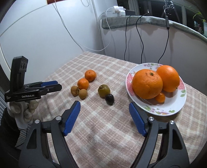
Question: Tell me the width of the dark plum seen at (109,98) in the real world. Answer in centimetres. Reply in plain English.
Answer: The true width of the dark plum seen at (109,98) is 2.1 centimetres.

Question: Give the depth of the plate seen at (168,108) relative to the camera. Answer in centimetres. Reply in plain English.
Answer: Looking through the camera, the plate seen at (168,108) is about 12.4 centimetres away.

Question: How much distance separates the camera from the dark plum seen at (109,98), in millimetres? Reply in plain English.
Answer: The dark plum seen at (109,98) sits 183 millimetres from the camera.

